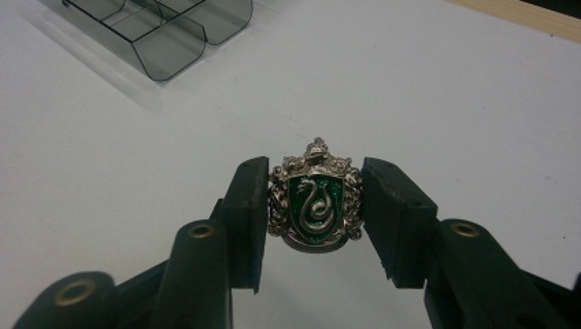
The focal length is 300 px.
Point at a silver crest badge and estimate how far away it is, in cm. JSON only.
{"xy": [315, 188], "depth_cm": 8.5}
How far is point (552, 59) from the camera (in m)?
0.260
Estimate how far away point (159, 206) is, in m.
0.186
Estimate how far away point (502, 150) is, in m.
0.209
